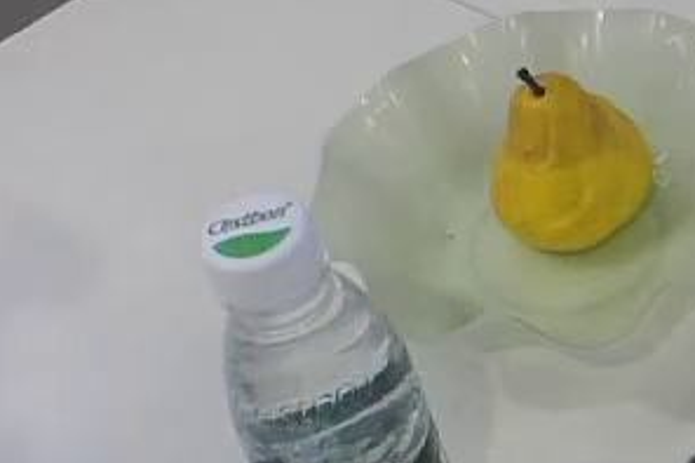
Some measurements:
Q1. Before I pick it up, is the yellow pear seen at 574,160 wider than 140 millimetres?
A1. nope

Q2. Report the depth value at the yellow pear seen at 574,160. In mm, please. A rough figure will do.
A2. 491 millimetres

